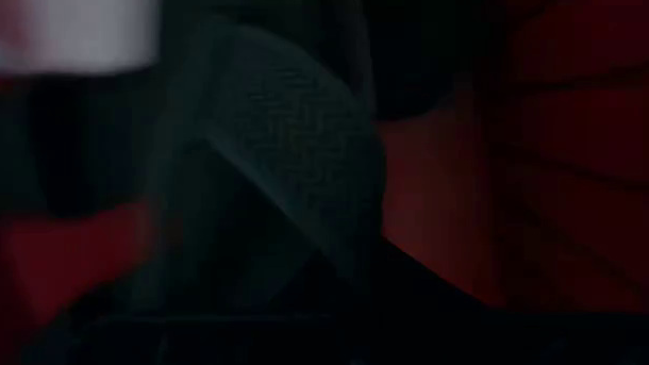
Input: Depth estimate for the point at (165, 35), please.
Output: 8.3 in
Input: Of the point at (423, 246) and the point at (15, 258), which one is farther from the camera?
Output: The point at (15, 258)
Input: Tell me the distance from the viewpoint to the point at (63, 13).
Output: 8.5 in
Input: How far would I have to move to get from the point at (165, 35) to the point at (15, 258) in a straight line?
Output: 9.6 in
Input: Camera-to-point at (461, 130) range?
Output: 8.5 in
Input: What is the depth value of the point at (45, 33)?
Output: 8.7 in
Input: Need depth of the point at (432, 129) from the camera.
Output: 8.7 in
